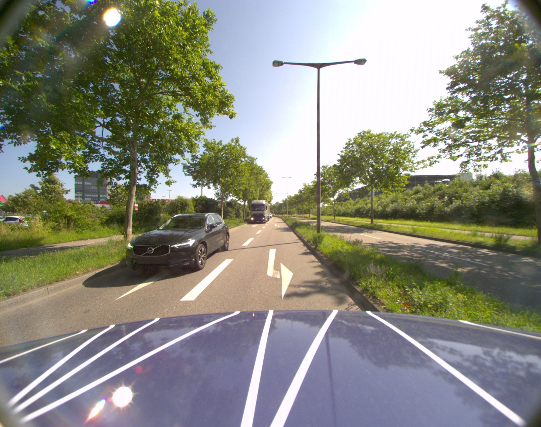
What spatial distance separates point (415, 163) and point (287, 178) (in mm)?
28152

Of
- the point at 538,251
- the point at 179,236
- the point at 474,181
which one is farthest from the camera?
the point at 474,181

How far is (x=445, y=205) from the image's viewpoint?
24.6 metres

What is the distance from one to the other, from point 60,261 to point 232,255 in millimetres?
5097

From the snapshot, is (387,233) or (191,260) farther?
(387,233)

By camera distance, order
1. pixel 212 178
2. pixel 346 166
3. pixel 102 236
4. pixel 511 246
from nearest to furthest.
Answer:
pixel 511 246, pixel 102 236, pixel 212 178, pixel 346 166

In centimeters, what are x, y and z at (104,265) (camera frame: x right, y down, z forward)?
(-489, 144, 556)

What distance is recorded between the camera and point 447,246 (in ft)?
32.7

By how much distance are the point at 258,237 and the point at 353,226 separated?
580 inches

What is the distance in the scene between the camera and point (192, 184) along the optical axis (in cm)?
2121

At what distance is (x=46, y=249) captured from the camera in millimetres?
9853

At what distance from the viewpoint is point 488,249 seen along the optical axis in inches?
332

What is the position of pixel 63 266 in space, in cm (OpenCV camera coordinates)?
(-558, 138, 510)

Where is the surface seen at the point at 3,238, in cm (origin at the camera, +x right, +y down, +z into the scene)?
(-1327, 113, 939)

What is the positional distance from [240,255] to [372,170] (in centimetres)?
2157

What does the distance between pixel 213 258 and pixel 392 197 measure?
1748 inches

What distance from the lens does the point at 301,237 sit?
1154cm

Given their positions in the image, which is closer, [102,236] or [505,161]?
[505,161]

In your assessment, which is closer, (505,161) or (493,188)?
(505,161)

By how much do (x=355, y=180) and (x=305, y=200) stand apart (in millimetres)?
39742

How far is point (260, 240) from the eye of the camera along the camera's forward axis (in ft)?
39.9

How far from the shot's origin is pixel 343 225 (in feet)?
87.9

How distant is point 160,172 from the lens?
9.71 metres
